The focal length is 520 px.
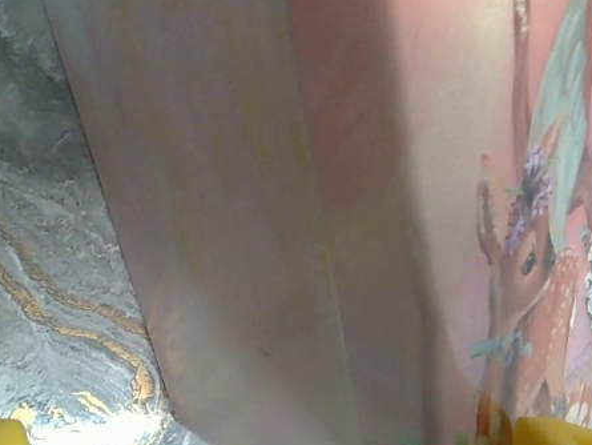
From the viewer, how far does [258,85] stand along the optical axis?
68mm

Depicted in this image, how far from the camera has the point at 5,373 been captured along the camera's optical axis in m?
0.11

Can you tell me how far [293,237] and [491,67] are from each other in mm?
33

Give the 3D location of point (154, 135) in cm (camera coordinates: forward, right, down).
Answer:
(9.3, -2.5, -1.6)

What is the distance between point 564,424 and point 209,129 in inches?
2.94

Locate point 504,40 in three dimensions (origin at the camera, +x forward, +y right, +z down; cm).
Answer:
(6.8, 2.6, -2.2)

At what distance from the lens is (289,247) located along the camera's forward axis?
78mm

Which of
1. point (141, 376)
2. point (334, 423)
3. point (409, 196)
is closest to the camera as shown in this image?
point (409, 196)

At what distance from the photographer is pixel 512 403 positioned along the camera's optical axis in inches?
3.51

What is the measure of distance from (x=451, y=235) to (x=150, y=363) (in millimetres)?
98

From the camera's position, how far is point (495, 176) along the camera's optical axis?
2.81 inches

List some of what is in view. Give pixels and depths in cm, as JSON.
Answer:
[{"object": "pink box", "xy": [264, 199], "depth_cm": 7.7}]

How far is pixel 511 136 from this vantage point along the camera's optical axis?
74 mm

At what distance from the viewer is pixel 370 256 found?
0.07 meters

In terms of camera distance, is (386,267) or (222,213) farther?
(222,213)

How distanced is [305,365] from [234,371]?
0.03 metres

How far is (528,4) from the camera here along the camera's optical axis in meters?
0.07

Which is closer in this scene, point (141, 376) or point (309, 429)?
point (309, 429)
